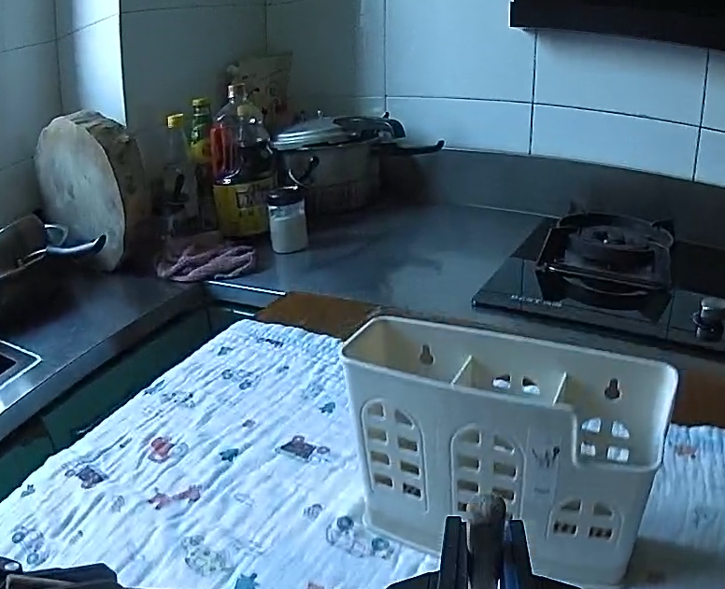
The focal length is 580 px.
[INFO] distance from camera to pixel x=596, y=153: 41.0 in.
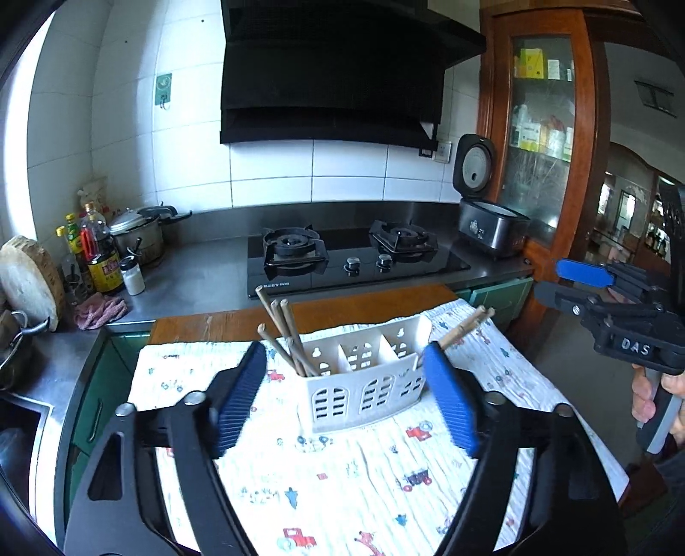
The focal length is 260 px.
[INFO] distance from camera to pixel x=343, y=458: 11.8 in.
